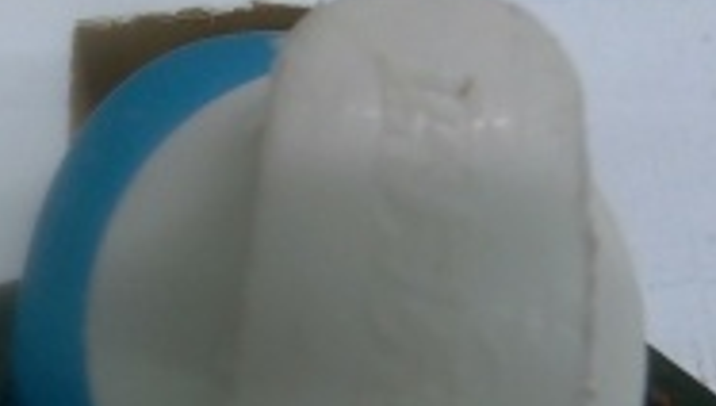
extra depth of the spot at (668, 63) over the white cap seen at (411, 323)	49.8 centimeters
the spot at (671, 338) camera distance	50.7 centimeters
d(the white cap seen at (411, 323), the spot at (706, 300))	49.9 centimeters
